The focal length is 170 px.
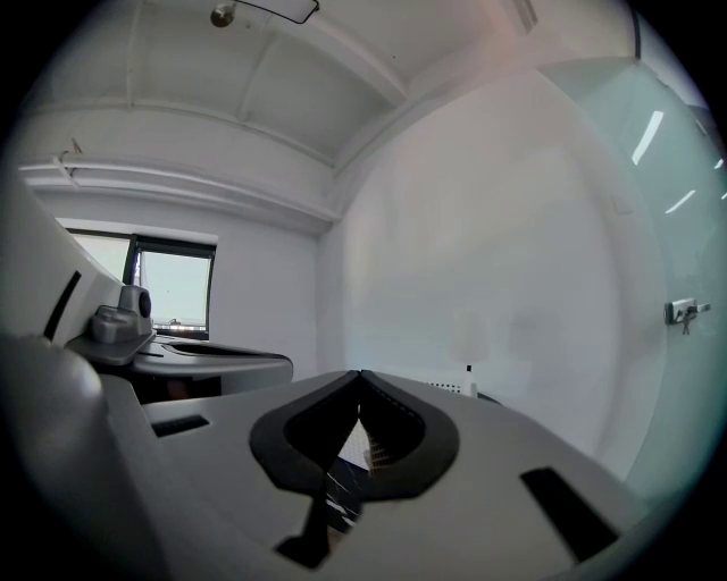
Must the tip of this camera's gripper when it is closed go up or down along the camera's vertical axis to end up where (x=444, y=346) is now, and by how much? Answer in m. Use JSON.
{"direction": "down", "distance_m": 0.243}

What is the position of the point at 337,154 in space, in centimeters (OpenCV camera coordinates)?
(-37.2, -188.8, 203.1)

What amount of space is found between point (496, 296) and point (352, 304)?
100.0 cm

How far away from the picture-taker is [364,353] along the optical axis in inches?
48.78

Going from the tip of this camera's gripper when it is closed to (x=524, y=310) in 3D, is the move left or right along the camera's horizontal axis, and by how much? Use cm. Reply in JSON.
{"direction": "right", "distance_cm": 67.3}

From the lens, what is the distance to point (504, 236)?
0.63 meters

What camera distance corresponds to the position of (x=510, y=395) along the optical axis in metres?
0.54

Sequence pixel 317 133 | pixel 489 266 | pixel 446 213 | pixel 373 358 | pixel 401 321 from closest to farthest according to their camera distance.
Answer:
pixel 489 266
pixel 446 213
pixel 401 321
pixel 373 358
pixel 317 133

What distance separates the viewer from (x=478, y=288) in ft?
2.34

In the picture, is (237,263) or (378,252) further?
(237,263)

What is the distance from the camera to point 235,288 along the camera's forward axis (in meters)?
1.34

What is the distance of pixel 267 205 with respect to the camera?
52.04 inches

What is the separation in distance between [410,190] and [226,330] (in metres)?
1.84

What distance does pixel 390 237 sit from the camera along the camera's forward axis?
44.43 inches

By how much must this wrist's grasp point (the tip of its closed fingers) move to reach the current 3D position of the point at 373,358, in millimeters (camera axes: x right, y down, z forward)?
(69, 437, 1062)

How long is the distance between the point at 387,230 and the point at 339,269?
0.61 meters

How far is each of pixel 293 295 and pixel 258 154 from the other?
1.71 metres

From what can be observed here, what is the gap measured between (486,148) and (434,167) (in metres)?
0.33

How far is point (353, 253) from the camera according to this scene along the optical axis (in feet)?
4.61

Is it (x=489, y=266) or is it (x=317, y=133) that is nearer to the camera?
(x=489, y=266)

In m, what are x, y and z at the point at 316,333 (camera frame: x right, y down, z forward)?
(-0.526, 0.480, 1.807)

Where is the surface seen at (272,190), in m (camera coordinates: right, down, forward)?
(-0.740, -0.797, 1.166)

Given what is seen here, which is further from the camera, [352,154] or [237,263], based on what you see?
[352,154]

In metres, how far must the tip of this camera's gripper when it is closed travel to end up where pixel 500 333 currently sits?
0.81

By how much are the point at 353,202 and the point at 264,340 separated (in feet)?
5.05

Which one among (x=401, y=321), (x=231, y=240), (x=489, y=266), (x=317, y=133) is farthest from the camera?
(x=317, y=133)

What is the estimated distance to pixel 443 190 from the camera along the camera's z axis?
0.85m
